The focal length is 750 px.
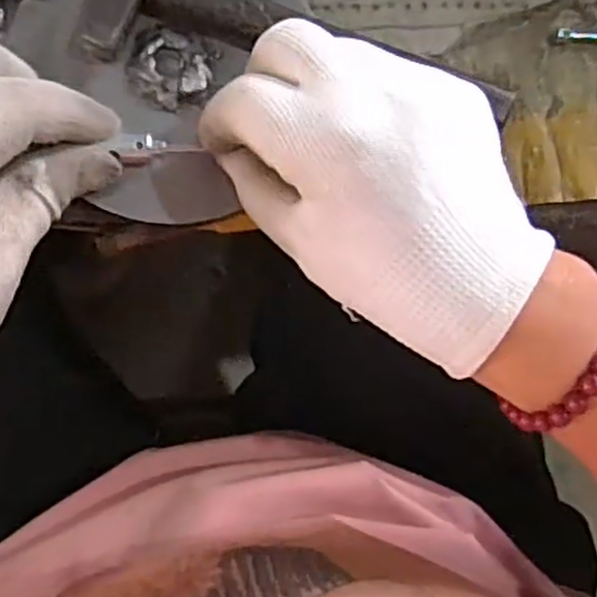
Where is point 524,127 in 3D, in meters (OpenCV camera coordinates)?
(0.102, -0.077, 0.335)

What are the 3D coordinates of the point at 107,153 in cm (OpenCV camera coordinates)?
(-7.4, -5.7, 29.3)

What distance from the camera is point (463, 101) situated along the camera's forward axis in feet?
0.852

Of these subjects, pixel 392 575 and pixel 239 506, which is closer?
pixel 392 575

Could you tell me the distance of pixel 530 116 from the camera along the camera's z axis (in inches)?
13.23

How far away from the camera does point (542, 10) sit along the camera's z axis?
0.344 m

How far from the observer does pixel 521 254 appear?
255 millimetres

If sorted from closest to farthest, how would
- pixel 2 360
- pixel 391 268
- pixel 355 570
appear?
pixel 391 268
pixel 355 570
pixel 2 360

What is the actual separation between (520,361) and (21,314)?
1.088ft

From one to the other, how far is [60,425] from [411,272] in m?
0.327

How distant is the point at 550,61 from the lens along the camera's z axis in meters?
0.341

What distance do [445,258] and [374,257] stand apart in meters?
0.023

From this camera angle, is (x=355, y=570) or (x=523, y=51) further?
(x=523, y=51)

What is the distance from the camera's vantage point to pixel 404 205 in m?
0.233

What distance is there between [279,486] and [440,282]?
167mm

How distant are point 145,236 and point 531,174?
17.3 cm

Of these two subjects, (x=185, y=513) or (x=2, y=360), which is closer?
(x=185, y=513)

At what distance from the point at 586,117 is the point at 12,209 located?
24.7cm

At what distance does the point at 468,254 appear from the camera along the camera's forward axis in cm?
24.3

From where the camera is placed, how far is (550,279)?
0.840 feet

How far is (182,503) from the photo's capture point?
1.207ft

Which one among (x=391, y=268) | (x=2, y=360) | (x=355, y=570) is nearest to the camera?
(x=391, y=268)

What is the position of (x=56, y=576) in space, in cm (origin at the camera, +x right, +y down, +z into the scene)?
(-11.2, 12.8, 35.5)
